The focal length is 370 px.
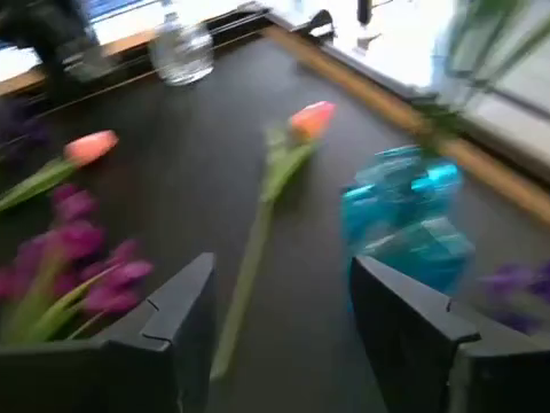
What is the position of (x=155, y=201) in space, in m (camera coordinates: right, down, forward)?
(-0.132, -0.006, 0.405)

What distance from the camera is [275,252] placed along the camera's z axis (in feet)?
1.121

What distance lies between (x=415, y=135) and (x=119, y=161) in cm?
35.5

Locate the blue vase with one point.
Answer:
(406, 212)

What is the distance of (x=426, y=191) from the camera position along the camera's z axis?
0.669 feet

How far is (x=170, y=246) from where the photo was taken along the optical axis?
36.2cm

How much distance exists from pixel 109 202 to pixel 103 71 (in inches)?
11.17

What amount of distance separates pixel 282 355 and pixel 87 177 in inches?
12.84

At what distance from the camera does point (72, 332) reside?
1.009 feet

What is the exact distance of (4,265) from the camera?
0.369 metres

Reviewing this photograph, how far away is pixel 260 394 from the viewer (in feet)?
0.859

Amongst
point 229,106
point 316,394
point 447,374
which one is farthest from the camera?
point 229,106

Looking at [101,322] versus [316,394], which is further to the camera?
[101,322]

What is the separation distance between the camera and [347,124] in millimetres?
453

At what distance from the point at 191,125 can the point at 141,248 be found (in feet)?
0.649

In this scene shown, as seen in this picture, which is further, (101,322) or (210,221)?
(210,221)

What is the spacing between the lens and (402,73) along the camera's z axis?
0.484 metres

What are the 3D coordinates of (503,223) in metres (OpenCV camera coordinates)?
(0.202, 0.015, 0.334)
